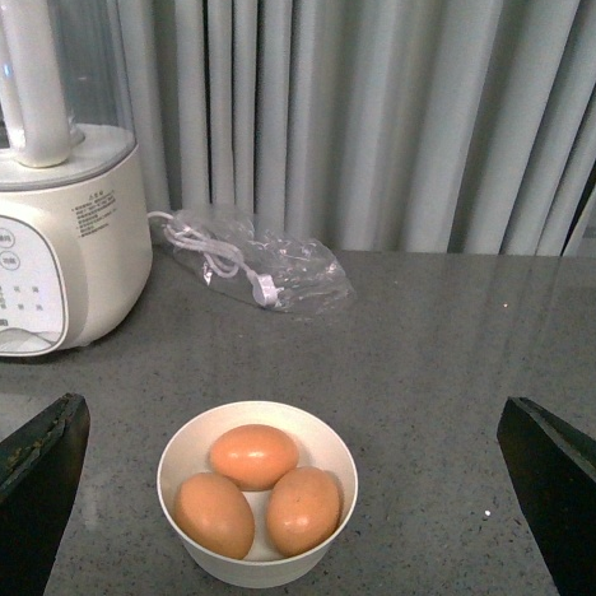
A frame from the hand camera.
At the same distance, could all of the egg at (x=303, y=501) be captured in a frame sized to just contain the white bowl at (x=264, y=569)?
=> yes
If a camera's view just spans the egg at (x=303, y=501), would the white bowl at (x=264, y=569) at that same distance fit inside it too?
=> no
